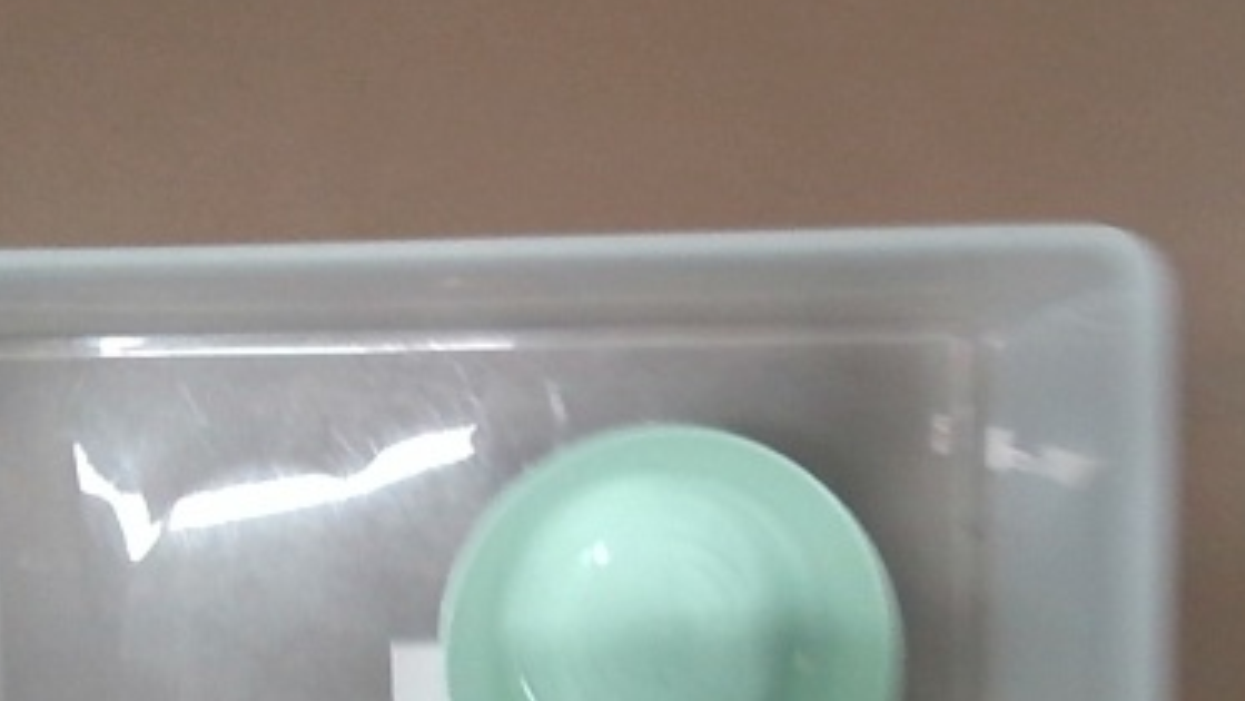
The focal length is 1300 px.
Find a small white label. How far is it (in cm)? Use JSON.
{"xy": [418, 699], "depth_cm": 37.8}
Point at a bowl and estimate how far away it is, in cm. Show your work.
Position in the image: (675, 659)
Endpoints: (442, 657), (902, 657)
Size in pixels = 902 - 442 = 460 px
Real size ≈ 12.4 cm
Distance = focal length * real size / size in pixels = 1300 * 12.4 / 460 = 35.0 cm
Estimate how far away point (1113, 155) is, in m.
0.372
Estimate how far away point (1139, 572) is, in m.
0.288
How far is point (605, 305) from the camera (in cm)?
34.7
